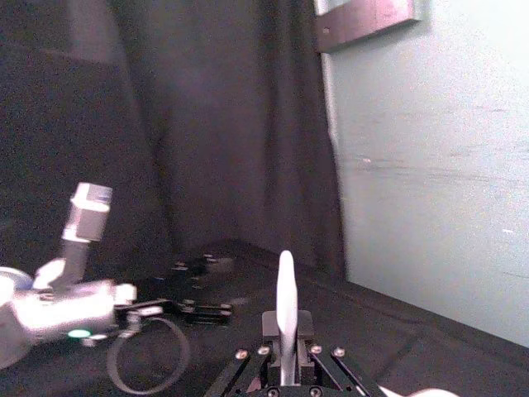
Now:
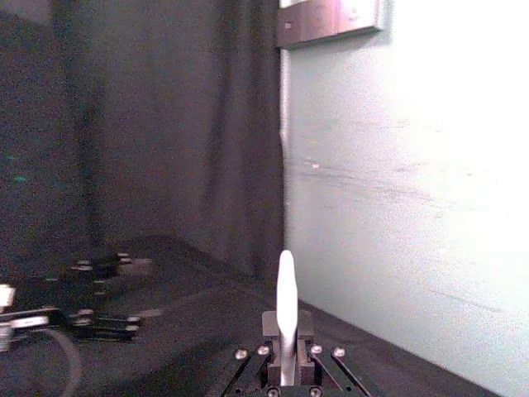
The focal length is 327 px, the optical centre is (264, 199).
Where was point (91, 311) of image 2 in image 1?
[193, 301]
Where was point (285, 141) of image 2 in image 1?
[335, 140]
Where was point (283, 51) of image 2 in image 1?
[325, 55]
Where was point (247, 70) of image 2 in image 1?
[292, 78]
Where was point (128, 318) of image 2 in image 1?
[222, 306]
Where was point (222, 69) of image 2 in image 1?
[269, 80]
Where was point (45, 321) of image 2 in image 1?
[161, 310]
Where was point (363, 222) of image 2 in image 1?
[420, 209]
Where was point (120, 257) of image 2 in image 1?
[206, 258]
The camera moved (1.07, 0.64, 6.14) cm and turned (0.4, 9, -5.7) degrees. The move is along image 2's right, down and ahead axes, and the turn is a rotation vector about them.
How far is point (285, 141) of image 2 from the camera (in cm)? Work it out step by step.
In image 1: (335, 140)
Lens distortion: small
Corrected for the turn = (335, 140) rotated by (-0.4, -9, 5.7) degrees = (288, 148)
Shift in y = 148 - 141 = 7 px, too small to triangulate
Depth by eye ≈ 85.4 cm
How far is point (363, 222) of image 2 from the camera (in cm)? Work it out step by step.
In image 1: (420, 209)
Lens distortion: small
Corrected for the turn = (420, 209) rotated by (-0.4, -9, 5.7) degrees = (359, 223)
Shift in x = 359 - 363 = -4 px, too small to triangulate
Depth by eye ≈ 74.5 cm
